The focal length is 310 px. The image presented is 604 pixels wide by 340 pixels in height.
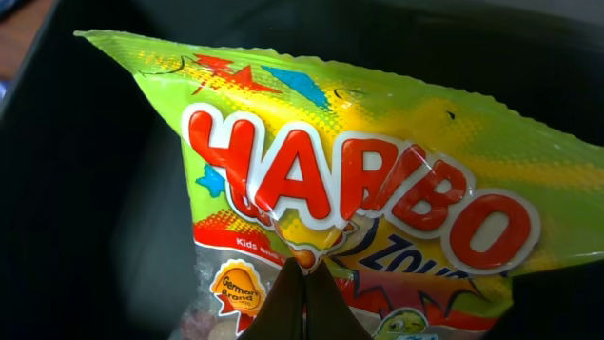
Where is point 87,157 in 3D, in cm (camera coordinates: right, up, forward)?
(-9.7, 0.6, 13.8)

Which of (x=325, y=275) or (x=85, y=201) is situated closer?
(x=325, y=275)

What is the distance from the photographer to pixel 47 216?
0.127m

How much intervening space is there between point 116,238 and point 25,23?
0.152m

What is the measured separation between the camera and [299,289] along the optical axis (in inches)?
2.85

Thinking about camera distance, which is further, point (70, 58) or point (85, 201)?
point (85, 201)

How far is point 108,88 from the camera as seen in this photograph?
138mm

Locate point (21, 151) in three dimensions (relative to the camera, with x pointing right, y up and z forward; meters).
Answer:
(-0.103, 0.007, 0.112)

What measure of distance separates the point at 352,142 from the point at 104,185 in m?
0.129

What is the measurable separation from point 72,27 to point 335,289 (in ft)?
0.438

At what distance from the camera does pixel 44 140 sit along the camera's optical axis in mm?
118

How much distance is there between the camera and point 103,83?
0.135 metres

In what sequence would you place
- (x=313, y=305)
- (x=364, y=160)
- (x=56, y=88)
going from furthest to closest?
(x=56, y=88)
(x=364, y=160)
(x=313, y=305)

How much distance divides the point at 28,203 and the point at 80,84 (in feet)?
0.168

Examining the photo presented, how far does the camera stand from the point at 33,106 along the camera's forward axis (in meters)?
0.112

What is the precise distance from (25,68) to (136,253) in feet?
0.321

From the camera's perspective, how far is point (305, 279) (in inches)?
3.06

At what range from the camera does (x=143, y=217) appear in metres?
0.165

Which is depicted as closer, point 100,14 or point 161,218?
point 100,14

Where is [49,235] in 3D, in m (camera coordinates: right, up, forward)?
(-0.108, -0.028, 0.130)

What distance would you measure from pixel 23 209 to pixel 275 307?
116mm

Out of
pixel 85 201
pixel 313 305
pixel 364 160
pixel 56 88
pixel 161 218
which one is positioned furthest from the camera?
pixel 161 218

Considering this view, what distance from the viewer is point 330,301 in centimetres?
6.5
